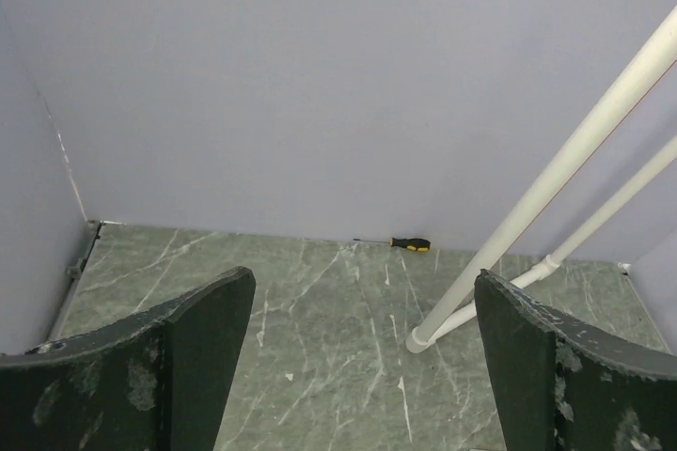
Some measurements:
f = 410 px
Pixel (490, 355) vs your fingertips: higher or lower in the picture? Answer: Pixel (490, 355) is lower in the picture.
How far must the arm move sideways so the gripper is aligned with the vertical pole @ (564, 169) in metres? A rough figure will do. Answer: About 0.18 m right.
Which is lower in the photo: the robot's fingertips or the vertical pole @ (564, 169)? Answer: The robot's fingertips are lower in the photo.
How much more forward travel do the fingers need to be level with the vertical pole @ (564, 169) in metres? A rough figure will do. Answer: 0.20 m.
